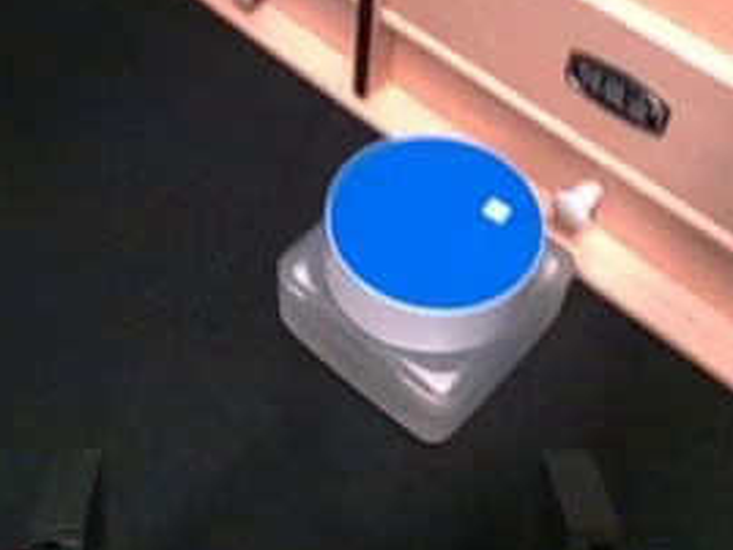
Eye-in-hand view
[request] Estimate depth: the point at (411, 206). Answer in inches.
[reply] ~10.6 inches.
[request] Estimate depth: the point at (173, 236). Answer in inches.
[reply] ~12.8 inches.
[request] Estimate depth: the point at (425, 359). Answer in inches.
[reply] ~10.5 inches.
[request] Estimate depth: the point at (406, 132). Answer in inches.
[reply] ~13.7 inches.
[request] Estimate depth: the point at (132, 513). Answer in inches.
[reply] ~11.0 inches.
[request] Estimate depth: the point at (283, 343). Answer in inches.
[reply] ~12.1 inches.
